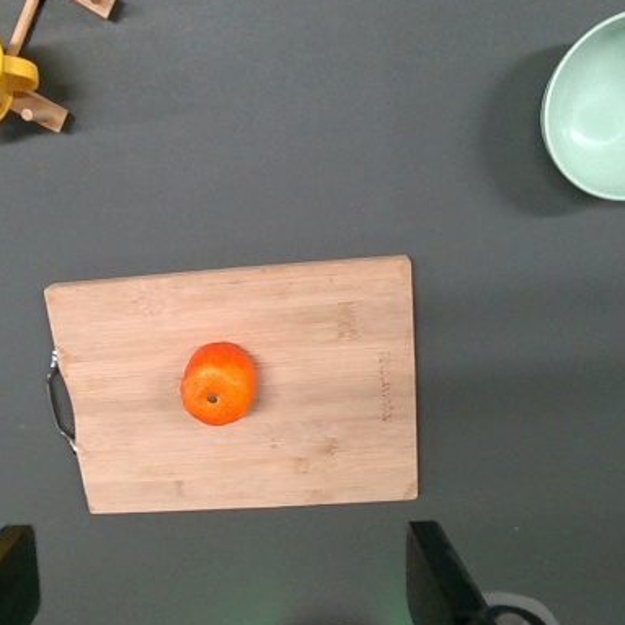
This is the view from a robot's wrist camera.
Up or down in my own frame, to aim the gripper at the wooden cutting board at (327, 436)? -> down
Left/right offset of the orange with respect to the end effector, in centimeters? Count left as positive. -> +2.9
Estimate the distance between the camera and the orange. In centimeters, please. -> 53.3
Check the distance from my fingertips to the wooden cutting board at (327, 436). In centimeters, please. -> 44.2
